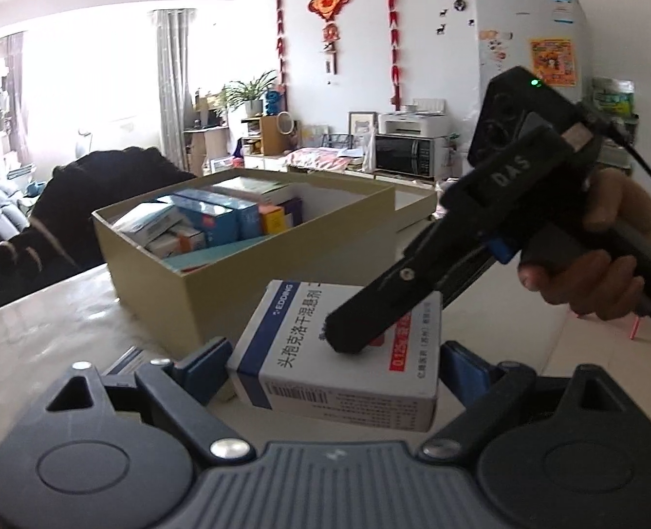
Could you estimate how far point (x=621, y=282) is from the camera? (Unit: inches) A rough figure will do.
Roughly 5 in.

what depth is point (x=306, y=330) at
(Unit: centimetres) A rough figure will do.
Its depth is about 14 cm.

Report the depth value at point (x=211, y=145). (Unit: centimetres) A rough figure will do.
Maybe 420 cm.

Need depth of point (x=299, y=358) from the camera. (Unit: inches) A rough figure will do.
Maybe 5 in.

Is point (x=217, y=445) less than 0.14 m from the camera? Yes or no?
Yes

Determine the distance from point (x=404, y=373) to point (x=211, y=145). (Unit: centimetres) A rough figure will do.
I get 459 cm.

